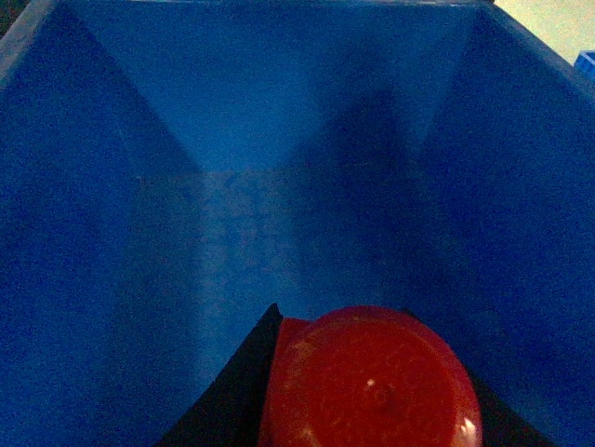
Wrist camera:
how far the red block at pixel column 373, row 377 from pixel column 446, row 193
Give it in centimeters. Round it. Just about 34 cm.
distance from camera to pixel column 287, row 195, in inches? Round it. Approximately 15 in.
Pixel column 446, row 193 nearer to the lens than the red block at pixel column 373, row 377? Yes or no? No
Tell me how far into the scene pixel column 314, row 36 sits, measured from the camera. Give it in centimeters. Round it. The depth is 31 cm.
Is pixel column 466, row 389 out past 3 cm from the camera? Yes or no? Yes
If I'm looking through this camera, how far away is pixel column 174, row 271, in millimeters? Close to 324 mm.
